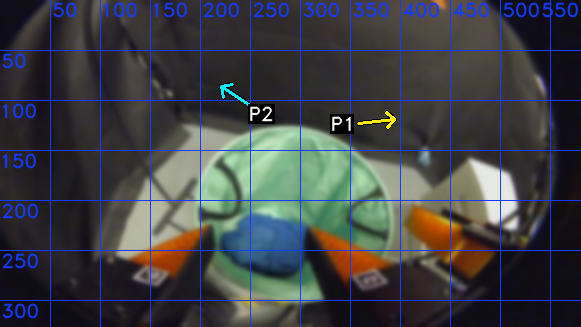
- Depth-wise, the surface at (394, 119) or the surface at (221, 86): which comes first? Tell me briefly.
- The surface at (221, 86), it seems.
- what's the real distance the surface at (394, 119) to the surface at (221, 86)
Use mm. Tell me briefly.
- Close to 837mm.
